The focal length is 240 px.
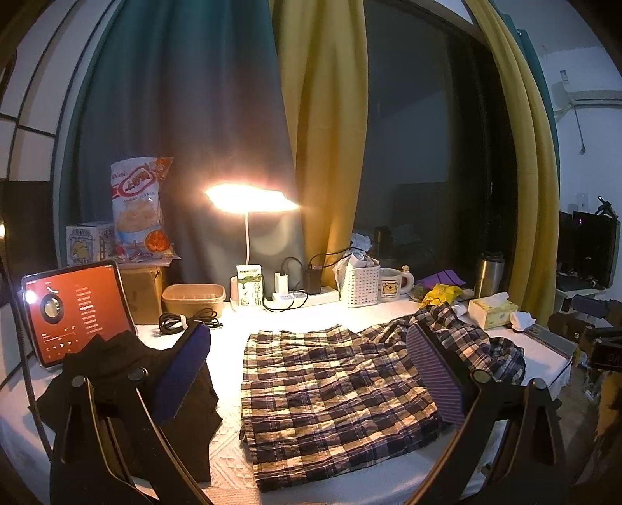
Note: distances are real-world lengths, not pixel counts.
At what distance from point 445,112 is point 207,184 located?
125.1cm

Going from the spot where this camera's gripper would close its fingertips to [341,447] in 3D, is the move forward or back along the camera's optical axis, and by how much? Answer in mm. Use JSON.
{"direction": "forward", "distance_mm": 66}

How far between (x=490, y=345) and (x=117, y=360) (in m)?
0.61

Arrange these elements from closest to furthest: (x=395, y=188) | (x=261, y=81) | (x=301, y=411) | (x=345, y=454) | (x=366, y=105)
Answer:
(x=345, y=454), (x=301, y=411), (x=261, y=81), (x=366, y=105), (x=395, y=188)

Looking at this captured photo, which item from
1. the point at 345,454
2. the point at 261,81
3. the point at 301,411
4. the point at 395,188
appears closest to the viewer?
the point at 345,454

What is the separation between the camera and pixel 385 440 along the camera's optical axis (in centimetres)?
19.5

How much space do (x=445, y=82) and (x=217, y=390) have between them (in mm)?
1650

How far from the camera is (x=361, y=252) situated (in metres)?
0.72

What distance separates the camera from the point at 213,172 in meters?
0.54

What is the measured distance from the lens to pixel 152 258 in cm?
51.2

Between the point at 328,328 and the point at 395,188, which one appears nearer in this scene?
the point at 328,328

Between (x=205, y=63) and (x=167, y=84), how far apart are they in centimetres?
12.4

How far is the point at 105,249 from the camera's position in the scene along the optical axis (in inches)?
17.46

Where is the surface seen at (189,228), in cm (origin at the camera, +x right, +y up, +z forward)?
(-32.8, 7.5, 58.7)

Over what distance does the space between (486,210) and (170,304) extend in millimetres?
1384

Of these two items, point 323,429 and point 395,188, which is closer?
point 323,429

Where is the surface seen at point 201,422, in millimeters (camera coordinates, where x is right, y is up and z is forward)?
(-137, -211, 223)

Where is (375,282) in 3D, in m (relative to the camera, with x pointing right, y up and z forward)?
(0.182, -0.073, 0.636)

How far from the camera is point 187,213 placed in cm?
57.2

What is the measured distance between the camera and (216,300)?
20.97 inches

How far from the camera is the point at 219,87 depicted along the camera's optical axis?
47.7 centimetres

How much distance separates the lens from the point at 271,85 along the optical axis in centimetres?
44.7

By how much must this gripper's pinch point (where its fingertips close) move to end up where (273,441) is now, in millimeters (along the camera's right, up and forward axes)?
(-40, -174, 74)

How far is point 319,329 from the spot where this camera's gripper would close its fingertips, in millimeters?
391

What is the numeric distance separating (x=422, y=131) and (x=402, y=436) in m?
1.16

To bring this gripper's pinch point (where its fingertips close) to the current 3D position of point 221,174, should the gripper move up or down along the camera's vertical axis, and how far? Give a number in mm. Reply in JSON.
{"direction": "up", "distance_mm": 241}

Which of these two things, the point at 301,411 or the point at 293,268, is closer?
the point at 301,411
